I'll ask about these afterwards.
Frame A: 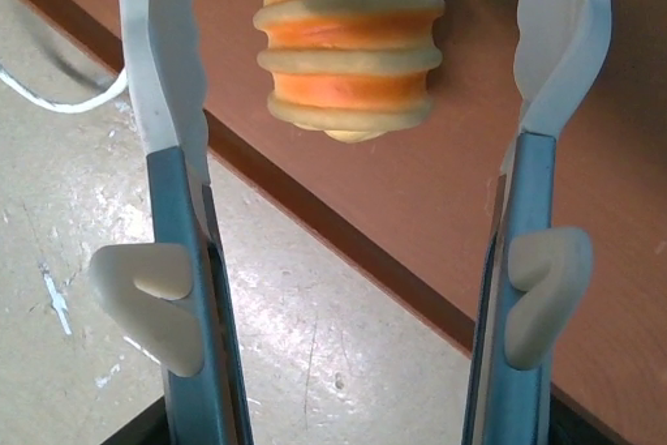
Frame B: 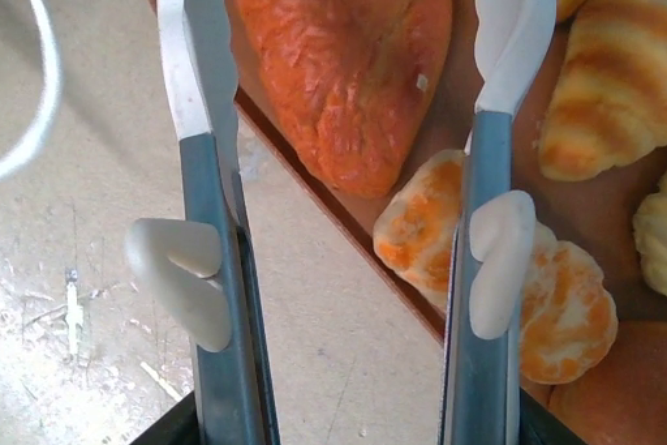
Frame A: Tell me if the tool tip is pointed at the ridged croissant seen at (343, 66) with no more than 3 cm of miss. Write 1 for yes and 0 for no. 0
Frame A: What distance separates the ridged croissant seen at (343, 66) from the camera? 14.0 cm
